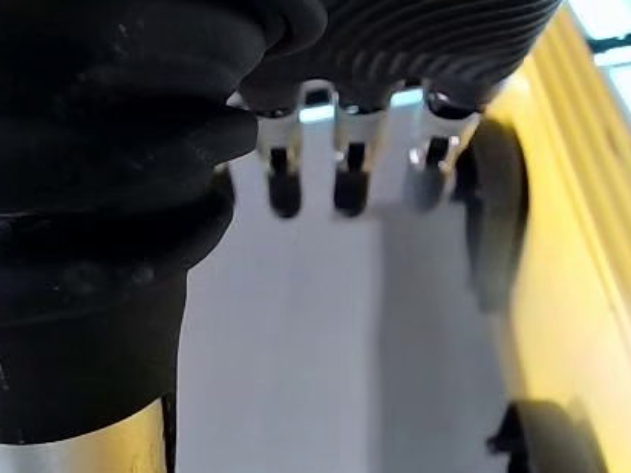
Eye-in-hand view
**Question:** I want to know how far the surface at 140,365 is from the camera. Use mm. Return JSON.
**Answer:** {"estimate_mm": 74}

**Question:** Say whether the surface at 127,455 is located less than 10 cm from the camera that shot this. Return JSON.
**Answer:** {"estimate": true}

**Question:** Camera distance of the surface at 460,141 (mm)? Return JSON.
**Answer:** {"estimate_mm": 171}

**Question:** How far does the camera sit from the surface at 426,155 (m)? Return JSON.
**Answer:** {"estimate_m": 0.178}

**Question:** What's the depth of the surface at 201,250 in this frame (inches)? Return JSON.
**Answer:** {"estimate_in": 2.8}

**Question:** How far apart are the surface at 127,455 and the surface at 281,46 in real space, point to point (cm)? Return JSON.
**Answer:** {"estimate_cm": 7.6}

